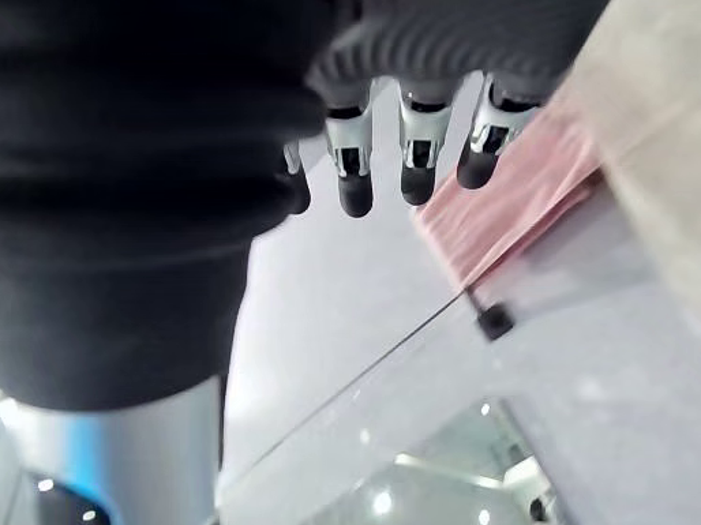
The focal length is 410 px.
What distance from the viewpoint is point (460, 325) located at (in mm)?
772

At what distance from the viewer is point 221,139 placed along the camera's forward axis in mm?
64

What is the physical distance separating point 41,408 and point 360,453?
2.775 feet

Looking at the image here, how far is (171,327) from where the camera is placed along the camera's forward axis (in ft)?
0.25

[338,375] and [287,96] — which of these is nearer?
[287,96]

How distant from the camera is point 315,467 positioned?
91.1 centimetres

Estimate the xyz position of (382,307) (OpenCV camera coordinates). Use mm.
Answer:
(74, 105, 935)

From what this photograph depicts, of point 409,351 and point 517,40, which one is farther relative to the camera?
point 409,351

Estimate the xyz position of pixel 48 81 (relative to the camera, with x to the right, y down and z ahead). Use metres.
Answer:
(-0.035, -0.021, 0.051)

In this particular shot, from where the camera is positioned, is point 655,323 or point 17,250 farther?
point 655,323

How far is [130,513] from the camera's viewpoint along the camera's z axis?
0.09 meters

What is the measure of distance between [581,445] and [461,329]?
0.917 ft

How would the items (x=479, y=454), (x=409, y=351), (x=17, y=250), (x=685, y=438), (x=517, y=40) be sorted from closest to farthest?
(x=17, y=250) < (x=517, y=40) < (x=685, y=438) < (x=479, y=454) < (x=409, y=351)

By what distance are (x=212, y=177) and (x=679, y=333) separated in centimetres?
64.0

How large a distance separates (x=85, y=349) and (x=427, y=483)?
0.75 meters

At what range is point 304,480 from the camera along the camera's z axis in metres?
0.92

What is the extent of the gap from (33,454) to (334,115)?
11.9cm

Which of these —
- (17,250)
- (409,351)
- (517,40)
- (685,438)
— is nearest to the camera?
(17,250)

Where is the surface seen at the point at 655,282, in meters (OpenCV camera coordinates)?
(0.423, 0.028, 0.552)

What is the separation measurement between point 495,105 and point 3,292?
127mm

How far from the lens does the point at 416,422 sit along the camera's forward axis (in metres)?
0.76

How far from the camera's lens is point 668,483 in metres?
0.47

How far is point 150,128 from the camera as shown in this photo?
0.188ft
